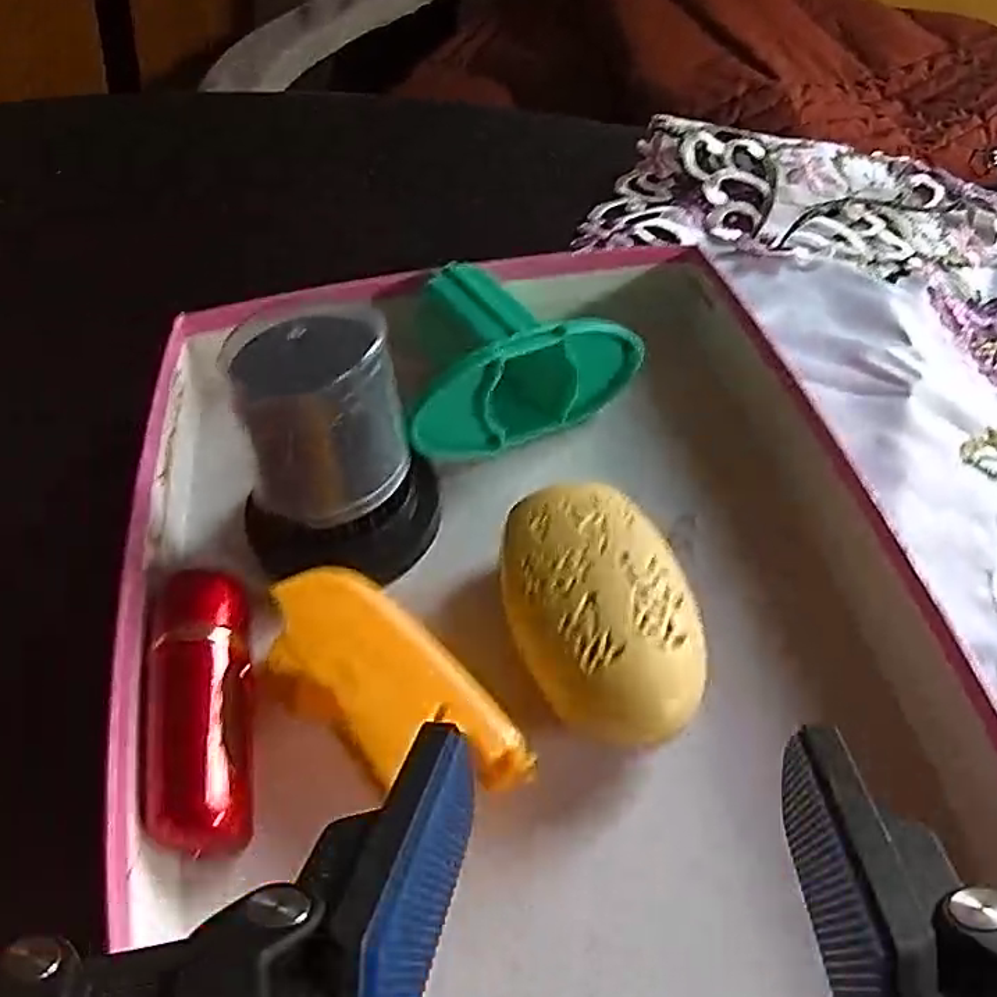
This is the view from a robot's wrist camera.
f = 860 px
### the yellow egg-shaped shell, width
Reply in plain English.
The yellow egg-shaped shell measures 42 millimeters across.

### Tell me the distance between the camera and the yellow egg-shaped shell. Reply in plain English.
The camera sees the yellow egg-shaped shell at a depth of 188 millimeters.

